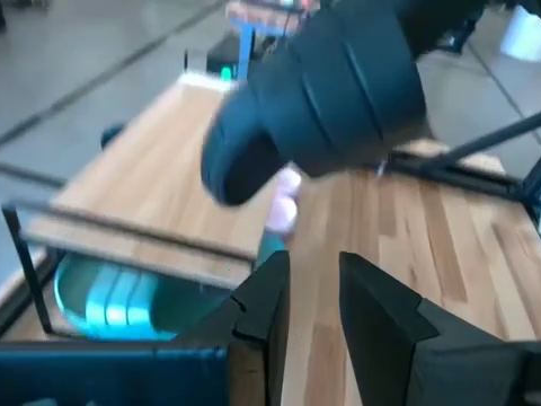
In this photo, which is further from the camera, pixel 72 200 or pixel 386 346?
pixel 72 200

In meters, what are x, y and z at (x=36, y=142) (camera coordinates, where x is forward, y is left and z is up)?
(2.064, 1.291, 0.333)

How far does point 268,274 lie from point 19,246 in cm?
31.2

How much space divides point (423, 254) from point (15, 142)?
2.228 metres

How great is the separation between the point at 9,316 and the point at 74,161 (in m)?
1.813

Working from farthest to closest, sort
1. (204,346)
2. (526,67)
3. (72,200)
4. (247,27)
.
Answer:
1. (526,67)
2. (247,27)
3. (72,200)
4. (204,346)

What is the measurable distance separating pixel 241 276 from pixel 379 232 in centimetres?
35.5

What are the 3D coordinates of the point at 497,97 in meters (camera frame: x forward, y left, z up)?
(3.395, -2.184, 1.013)

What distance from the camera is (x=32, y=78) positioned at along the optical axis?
2.561 meters

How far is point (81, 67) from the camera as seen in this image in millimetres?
2811

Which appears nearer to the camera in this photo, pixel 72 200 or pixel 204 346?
pixel 204 346

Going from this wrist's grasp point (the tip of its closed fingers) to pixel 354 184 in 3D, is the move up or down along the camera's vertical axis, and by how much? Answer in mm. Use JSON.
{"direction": "up", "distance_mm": 55}

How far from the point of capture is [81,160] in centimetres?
200.2

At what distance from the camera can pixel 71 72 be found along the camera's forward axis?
2708mm

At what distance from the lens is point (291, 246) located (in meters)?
0.541

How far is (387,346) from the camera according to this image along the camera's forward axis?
2.65 inches

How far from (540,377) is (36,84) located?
3068 mm

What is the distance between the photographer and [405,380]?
0.060 meters

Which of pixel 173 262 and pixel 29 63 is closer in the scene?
pixel 173 262

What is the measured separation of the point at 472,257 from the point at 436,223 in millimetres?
84

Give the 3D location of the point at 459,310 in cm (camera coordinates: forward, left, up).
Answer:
(49.6, -26.5, -15.1)

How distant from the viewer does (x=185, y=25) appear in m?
3.806

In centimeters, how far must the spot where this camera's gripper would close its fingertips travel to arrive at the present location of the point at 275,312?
4.4

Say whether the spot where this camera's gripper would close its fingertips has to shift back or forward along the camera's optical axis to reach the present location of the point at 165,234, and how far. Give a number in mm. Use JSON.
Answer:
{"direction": "forward", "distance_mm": 219}

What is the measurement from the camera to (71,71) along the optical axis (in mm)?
2723

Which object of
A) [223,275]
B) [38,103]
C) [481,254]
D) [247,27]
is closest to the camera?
[223,275]

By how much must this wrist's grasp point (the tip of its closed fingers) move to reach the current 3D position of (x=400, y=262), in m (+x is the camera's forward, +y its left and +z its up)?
(0.443, -0.186, -0.071)
